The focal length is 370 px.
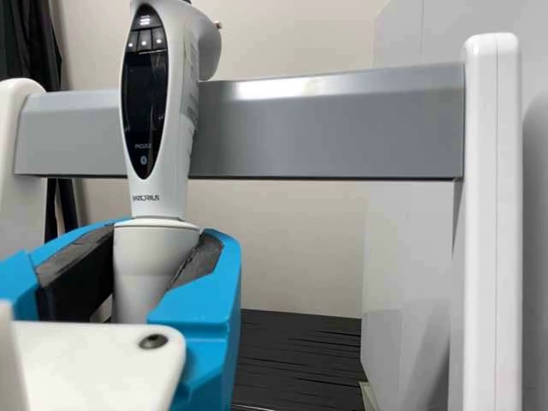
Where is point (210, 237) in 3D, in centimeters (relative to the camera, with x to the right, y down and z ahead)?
(-2.1, 1.1, 12.6)

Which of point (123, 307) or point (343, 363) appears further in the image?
point (343, 363)

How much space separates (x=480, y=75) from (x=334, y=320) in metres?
0.62

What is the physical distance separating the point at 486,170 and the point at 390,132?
4.1 cm

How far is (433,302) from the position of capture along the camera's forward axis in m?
0.28

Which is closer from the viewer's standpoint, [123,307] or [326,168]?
[123,307]

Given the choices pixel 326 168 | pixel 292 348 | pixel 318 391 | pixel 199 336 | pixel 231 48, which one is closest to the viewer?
pixel 199 336

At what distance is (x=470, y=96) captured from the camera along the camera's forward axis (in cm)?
15.2

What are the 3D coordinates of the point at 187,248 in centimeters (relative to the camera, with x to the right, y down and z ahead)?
(-2.7, 1.4, 11.9)

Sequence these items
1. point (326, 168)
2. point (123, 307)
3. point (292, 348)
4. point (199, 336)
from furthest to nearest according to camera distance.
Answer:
point (292, 348)
point (326, 168)
point (123, 307)
point (199, 336)

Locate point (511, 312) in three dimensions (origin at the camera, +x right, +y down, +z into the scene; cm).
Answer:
(8.9, 4.0, 14.1)

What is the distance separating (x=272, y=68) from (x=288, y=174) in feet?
2.05

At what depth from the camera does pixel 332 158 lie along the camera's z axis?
17.2 centimetres

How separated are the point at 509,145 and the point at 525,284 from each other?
0.08 meters

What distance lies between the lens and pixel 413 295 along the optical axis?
31.4 cm

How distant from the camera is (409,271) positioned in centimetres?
32.4

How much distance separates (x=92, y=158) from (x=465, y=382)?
0.690 feet

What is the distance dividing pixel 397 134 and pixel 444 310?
0.15 metres

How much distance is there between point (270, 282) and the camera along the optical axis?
2.676ft

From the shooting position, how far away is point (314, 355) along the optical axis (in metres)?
0.60

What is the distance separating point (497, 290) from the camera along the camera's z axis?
0.470ft

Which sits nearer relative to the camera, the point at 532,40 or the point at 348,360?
the point at 532,40

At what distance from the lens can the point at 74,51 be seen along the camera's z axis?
0.88m
